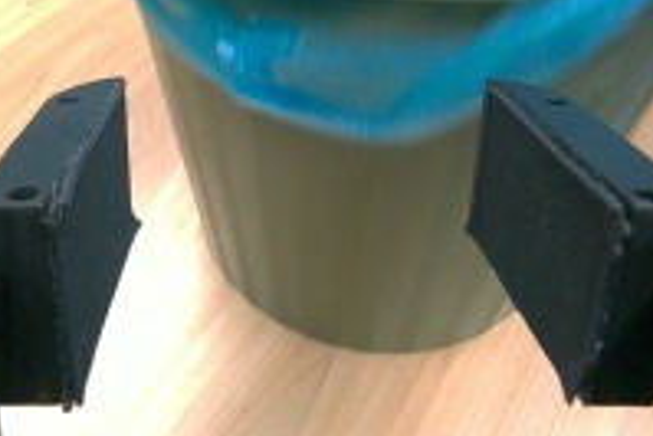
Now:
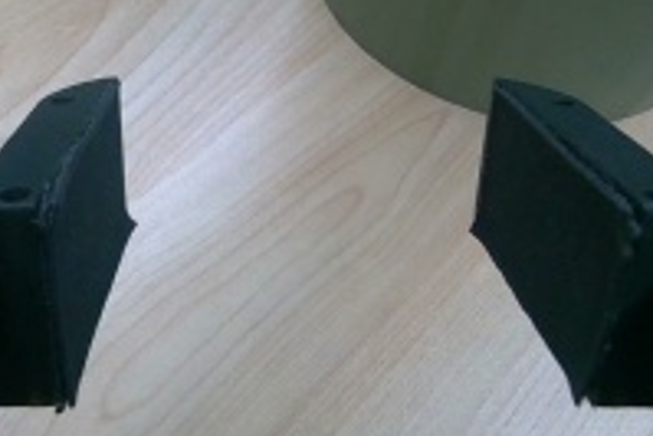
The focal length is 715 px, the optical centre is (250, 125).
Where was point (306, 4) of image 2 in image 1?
[198, 264]
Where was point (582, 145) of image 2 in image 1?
on the gripper
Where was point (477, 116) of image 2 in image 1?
[358, 355]
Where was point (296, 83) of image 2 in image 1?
[195, 353]
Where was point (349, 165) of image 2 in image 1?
[247, 433]
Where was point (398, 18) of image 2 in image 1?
[270, 287]
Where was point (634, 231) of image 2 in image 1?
on the gripper
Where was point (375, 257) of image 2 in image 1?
out of view
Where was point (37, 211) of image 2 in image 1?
on the gripper
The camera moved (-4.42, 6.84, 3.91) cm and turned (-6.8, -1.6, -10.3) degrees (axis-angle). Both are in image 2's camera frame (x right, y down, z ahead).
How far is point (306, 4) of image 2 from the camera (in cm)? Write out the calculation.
Match in image 1: (198, 264)
Lens distortion: small
Without the rotation = (198, 264) rotated by (6.8, 1.6, 10.3) degrees = (203, 168)
Disparity in y = 168 − 4 = 164 px
Pixels from centre = 168 − 125 = 43 px
Depth = (focal length × move down − pixels from centre × move ahead) / disparity = (715 × 6.84 − 43 × 3.91) / 164 = (4890.6 − 168.13) / 164 = 4722.47 / 164 = 28.8 cm
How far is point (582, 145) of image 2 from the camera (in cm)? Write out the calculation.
Match in image 1: it moves with the camera, so can't triangulate
Estimated depth ≈ 8.5 cm
